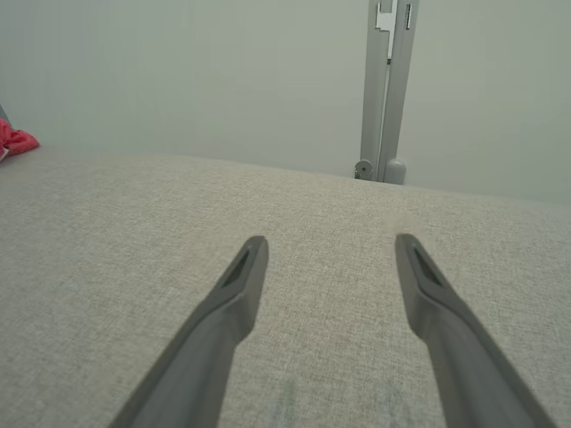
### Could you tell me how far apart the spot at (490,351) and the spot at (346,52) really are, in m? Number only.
0.568

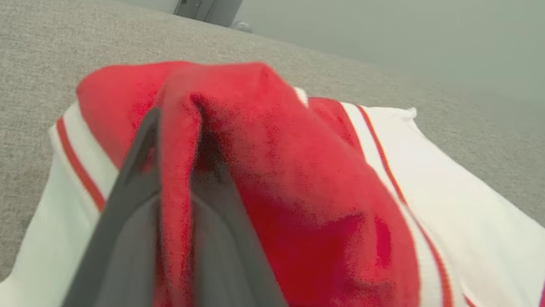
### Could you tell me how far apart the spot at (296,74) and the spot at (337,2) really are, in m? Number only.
0.452

